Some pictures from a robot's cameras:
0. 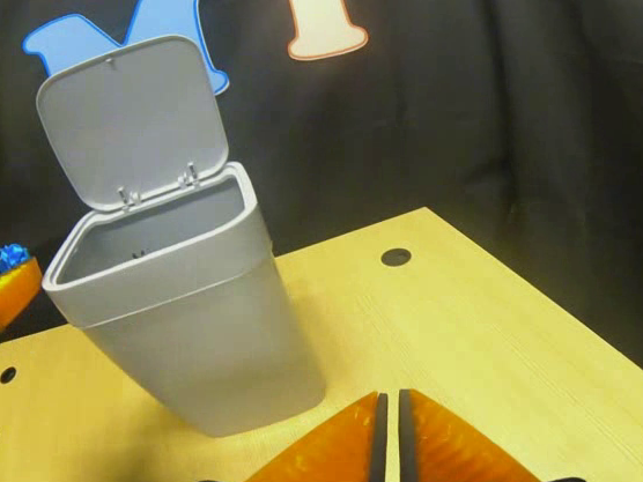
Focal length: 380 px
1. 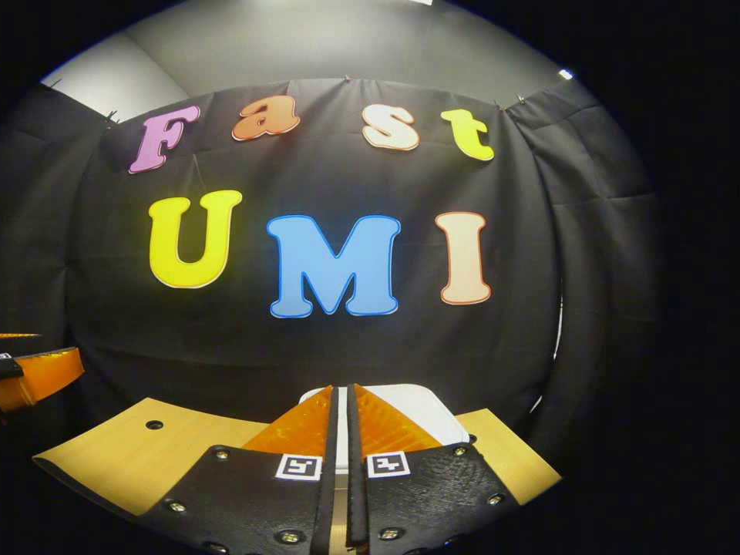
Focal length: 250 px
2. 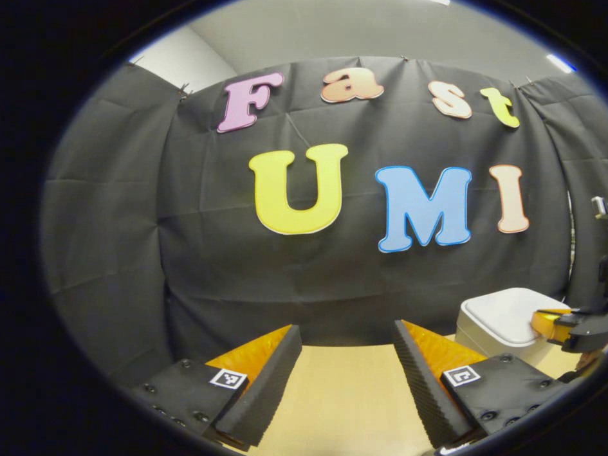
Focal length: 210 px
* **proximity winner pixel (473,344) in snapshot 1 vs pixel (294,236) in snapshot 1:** Pixel (294,236) in snapshot 1
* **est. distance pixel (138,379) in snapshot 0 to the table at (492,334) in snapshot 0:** 44.9 centimetres
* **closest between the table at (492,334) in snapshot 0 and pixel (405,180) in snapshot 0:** The table at (492,334) in snapshot 0
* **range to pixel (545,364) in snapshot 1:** 71.3 centimetres
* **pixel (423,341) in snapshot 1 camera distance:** 67.7 centimetres
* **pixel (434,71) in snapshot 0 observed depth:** 71.6 centimetres
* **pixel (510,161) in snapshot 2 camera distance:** 57.6 centimetres
